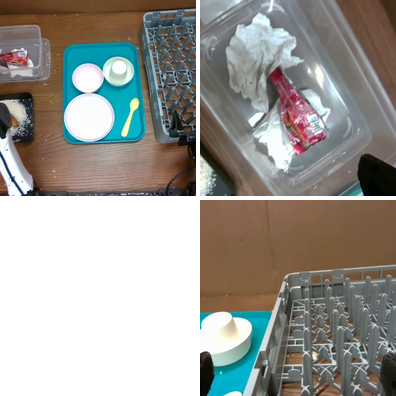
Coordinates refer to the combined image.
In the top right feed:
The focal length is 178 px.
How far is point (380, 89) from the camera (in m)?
0.222
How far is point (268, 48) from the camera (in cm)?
28.4
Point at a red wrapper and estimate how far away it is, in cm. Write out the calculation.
Position in the image: (298, 115)
Endpoints: (278, 67), (312, 145)
Size in the image = √((312 - 278)² + (145 - 67)²) = 85 px
Physical size ≈ 13.1 cm
Depth = focal length · physical size / size in the image = 178 · 13.1 / 85 = 27.4 cm
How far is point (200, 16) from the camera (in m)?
0.231
